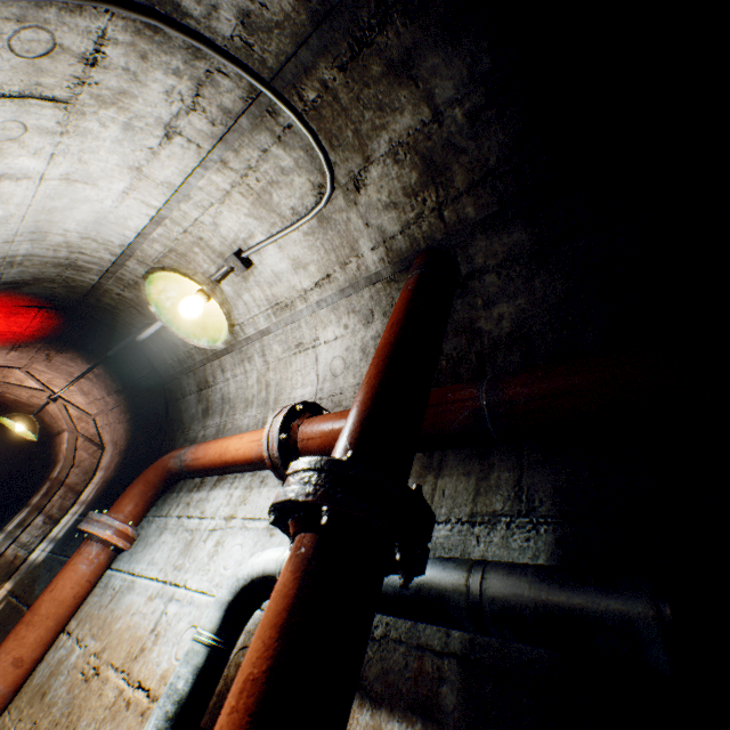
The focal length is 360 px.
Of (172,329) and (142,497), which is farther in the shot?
(142,497)

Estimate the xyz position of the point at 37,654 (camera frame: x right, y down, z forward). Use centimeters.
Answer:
(-172, 151, 191)

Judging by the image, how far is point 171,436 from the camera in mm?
3104

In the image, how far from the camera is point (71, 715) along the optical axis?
151cm

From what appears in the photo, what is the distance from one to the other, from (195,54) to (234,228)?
2.77 feet

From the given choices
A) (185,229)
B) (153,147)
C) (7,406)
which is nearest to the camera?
(153,147)

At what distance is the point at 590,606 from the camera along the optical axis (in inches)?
25.5

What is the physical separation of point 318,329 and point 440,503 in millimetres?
1230

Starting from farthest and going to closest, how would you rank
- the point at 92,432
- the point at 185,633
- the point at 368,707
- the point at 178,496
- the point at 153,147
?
the point at 92,432, the point at 178,496, the point at 153,147, the point at 185,633, the point at 368,707

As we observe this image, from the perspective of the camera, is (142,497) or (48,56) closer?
(48,56)

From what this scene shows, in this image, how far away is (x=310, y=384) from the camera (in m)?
2.10

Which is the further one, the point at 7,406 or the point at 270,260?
the point at 7,406

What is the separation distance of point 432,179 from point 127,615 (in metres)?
2.48

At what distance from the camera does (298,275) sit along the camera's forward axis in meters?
2.06

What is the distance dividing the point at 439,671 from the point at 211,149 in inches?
79.0

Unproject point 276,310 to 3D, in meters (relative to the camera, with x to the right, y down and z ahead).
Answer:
(-0.55, -0.33, 2.25)

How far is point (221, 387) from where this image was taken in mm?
2729

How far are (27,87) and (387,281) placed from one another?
4.56 ft

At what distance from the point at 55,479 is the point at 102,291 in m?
4.09

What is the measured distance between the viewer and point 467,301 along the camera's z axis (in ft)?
5.07

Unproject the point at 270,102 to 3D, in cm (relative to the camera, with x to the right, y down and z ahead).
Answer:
(-36, -101, 140)

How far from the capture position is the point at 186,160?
1.64m

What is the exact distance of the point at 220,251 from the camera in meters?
2.15
